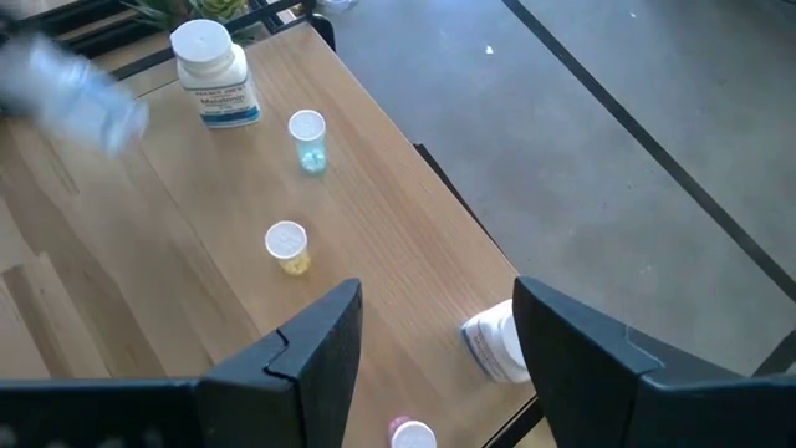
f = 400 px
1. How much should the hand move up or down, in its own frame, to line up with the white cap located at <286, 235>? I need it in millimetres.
down: 46
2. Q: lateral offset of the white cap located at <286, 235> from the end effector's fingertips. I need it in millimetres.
left: 90
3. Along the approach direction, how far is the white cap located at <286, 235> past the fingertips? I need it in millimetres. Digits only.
152
